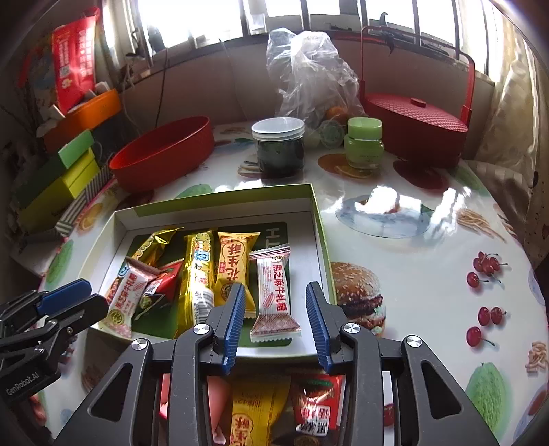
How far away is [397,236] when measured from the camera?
0.18 metres

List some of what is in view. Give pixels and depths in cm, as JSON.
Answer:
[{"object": "orange packet", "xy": [233, 264], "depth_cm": 15.8}, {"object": "white nougat packet", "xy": [275, 297], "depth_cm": 13.8}]

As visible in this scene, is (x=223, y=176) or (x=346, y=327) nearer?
(x=346, y=327)

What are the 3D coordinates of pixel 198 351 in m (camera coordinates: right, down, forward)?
(-0.028, 0.044, 0.067)

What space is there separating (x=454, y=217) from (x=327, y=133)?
0.23 metres

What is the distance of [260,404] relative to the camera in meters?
0.09

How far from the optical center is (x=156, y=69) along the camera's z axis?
0.38 meters

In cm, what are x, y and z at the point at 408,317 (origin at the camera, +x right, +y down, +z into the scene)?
(10.3, 6.4, 12.9)

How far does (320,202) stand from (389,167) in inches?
5.41

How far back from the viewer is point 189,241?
0.18m

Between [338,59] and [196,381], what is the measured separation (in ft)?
1.34

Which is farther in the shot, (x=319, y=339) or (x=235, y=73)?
(x=235, y=73)

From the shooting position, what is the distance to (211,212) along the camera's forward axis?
0.21 metres

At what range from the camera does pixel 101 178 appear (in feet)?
1.22

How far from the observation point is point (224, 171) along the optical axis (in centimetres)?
29.9

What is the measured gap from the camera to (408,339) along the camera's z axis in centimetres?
6.5

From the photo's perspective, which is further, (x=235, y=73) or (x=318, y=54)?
(x=235, y=73)

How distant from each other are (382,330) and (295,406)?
81 millimetres
